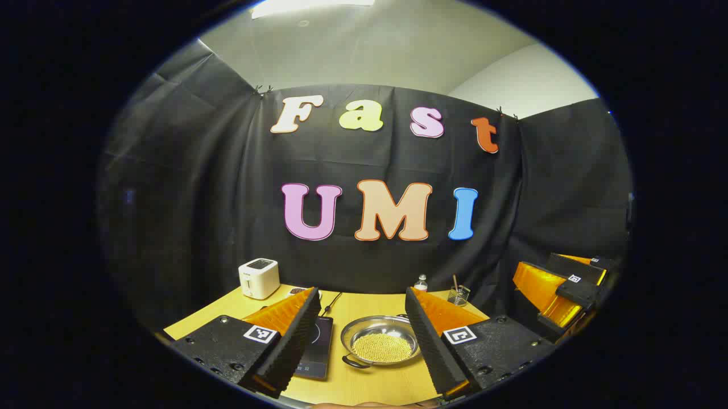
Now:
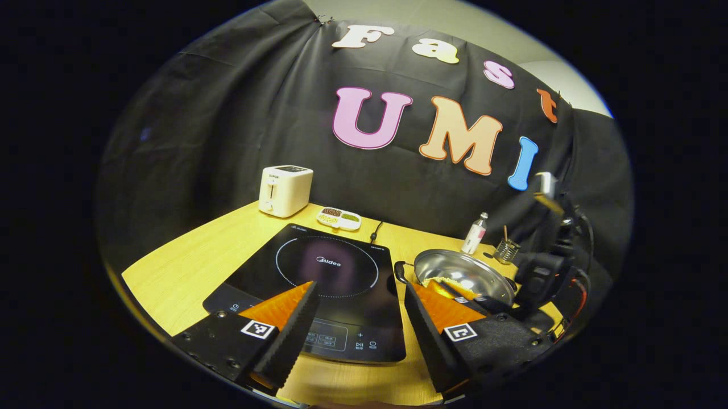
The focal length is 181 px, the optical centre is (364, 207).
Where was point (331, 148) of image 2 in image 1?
[289, 239]
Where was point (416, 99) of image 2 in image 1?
[345, 186]
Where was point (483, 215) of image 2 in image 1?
[421, 277]
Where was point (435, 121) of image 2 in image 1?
[363, 208]
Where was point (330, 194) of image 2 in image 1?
[295, 276]
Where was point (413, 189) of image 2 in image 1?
[360, 265]
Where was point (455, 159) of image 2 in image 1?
[389, 235]
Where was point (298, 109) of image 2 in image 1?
[255, 206]
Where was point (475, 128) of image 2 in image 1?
[403, 201]
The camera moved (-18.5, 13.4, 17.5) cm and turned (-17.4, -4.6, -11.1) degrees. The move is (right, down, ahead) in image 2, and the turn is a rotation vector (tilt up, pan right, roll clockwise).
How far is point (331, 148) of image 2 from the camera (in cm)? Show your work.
Match in image 1: (289, 239)
Lens distortion: too large to triangulate
Depth ≈ 72.3 cm
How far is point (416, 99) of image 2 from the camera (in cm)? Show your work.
Match in image 1: (345, 186)
Lens distortion: too large to triangulate
Depth ≈ 59.4 cm
